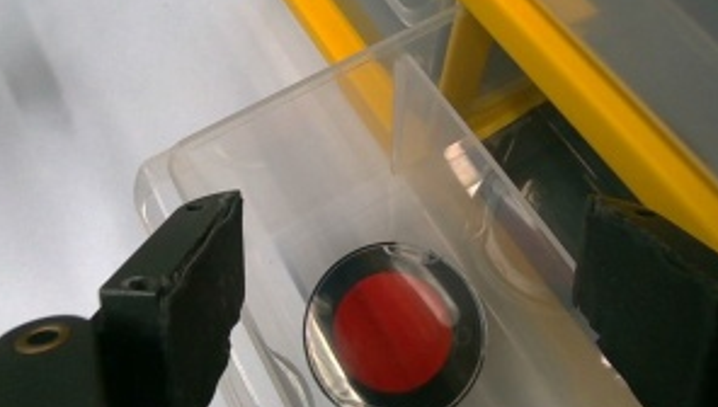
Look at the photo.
Seen from the camera, the spot at 61,32 lies at a depth of 11 in.
The estimated depth of the spot at 326,73 from the camera is 5 in.
The spot at 57,190 sits 9 in from the camera.
For the spot at 190,151 versus the spot at 530,180, closer to the camera is the spot at 190,151.
The spot at 23,306 is at a depth of 9 in.
